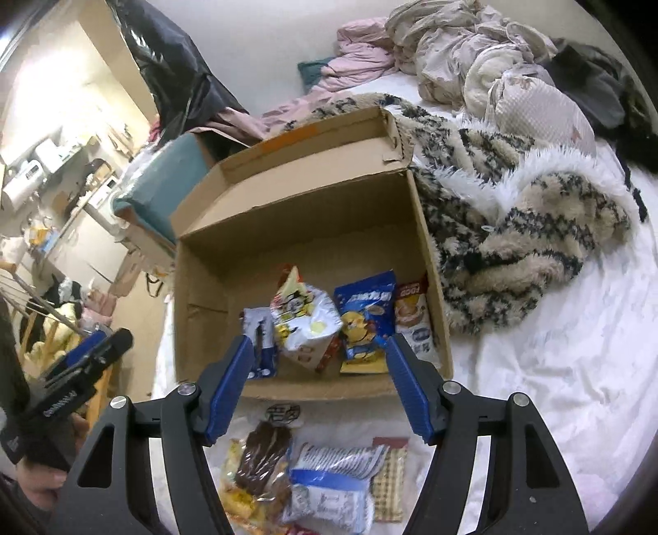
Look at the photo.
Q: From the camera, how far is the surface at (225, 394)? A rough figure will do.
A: The surface at (225, 394) sits about 8 centimeters away.
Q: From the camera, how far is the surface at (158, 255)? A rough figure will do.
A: The surface at (158, 255) sits about 92 centimeters away.
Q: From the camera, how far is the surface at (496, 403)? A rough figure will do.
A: The surface at (496, 403) sits about 6 centimeters away.
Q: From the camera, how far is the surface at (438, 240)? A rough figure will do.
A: The surface at (438, 240) sits about 27 centimeters away.
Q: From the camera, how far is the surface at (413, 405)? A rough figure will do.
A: The surface at (413, 405) sits about 8 centimeters away.
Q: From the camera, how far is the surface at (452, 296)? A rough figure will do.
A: The surface at (452, 296) sits about 24 centimeters away.
